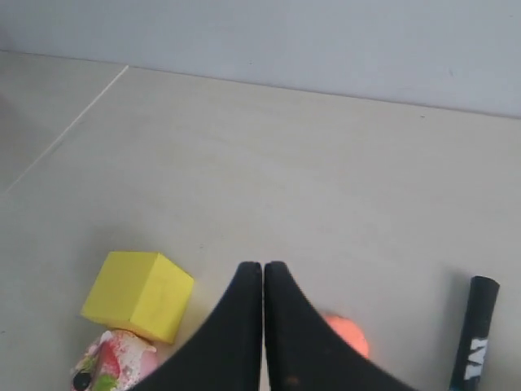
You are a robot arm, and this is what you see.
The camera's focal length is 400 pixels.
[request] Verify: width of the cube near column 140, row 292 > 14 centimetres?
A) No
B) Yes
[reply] A)
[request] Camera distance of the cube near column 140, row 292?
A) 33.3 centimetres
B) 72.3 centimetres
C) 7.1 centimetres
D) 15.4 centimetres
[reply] A)
